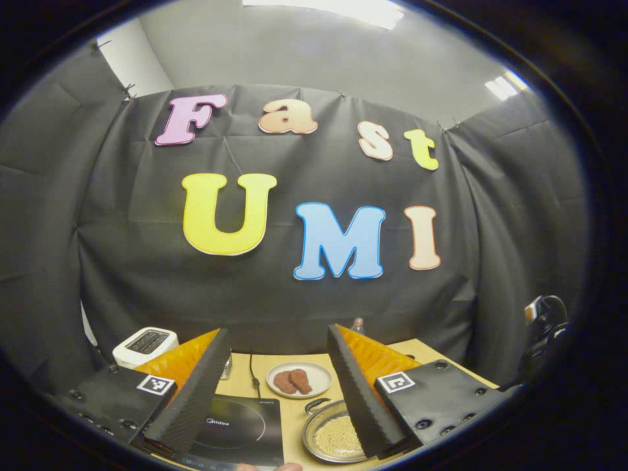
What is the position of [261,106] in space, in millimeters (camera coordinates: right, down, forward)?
(-189, -626, 714)

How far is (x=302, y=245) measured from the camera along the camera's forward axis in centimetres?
68.4

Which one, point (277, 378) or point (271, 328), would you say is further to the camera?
point (271, 328)

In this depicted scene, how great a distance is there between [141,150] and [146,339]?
771mm

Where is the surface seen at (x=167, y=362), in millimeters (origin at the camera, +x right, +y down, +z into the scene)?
(-75, 80, 72)

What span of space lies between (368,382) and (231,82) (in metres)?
1.28

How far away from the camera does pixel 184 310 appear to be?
594 mm

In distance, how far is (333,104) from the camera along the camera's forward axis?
0.80m

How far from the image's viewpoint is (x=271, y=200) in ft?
2.19

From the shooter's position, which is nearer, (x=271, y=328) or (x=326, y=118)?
(x=271, y=328)

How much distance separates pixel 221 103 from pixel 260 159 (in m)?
0.40

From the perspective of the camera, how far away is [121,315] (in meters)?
0.49

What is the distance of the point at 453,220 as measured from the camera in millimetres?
875

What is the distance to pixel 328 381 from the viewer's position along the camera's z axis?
0.50 meters

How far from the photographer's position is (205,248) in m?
0.61

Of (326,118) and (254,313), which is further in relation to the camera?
(326,118)

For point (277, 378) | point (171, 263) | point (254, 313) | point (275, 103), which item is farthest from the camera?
point (275, 103)

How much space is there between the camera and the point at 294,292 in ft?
2.24

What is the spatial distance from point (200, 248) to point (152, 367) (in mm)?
613

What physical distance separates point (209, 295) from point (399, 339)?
0.84 m

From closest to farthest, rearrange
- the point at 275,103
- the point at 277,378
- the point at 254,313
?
the point at 277,378
the point at 254,313
the point at 275,103

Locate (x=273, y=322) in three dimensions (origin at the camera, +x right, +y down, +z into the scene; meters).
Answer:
(-0.134, 0.355, 0.677)

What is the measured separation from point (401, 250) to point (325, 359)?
0.55 metres
